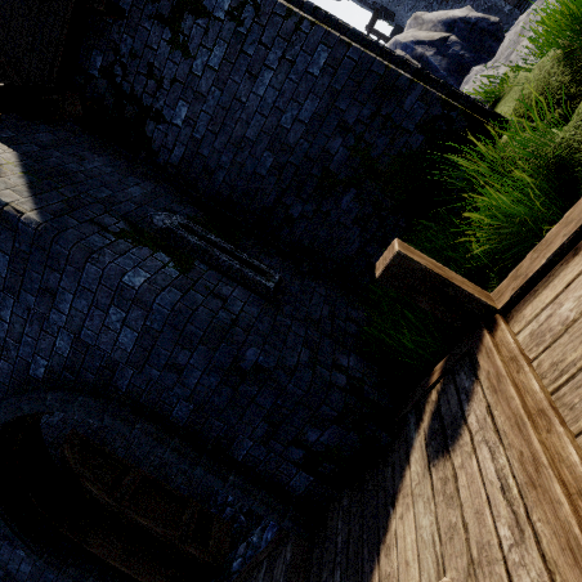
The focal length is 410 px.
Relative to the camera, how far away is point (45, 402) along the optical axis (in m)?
4.43

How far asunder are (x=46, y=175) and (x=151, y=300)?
207cm

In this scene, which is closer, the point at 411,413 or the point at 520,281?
the point at 520,281

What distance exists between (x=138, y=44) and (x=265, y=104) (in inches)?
81.7

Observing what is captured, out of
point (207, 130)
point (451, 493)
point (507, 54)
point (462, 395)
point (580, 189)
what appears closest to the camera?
point (451, 493)

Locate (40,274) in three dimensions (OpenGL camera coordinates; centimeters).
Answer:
(-249, 17, -396)

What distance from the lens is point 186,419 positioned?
4490 millimetres

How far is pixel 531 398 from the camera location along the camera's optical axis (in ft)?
9.20

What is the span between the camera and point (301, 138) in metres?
5.86

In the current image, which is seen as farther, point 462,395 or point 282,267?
point 282,267

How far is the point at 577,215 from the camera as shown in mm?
3367

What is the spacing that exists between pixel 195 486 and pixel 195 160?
6.68 m

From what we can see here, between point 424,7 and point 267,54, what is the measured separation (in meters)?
33.1

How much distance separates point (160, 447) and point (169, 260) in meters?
1.96

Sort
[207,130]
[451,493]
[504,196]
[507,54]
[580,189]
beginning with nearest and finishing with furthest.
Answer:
[451,493] → [580,189] → [504,196] → [207,130] → [507,54]

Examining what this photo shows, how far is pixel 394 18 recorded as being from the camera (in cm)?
3589

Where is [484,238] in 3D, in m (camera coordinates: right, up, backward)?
(2.04, 0.57, -4.46)

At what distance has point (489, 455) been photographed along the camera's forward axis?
2804mm

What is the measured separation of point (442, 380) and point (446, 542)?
4.51 ft

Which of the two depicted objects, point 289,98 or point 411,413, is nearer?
point 411,413

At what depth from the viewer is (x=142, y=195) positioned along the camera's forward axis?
5647 mm

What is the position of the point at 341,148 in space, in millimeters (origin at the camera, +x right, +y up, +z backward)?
(714, 2056, -5834)

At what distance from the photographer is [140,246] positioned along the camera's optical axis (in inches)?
169
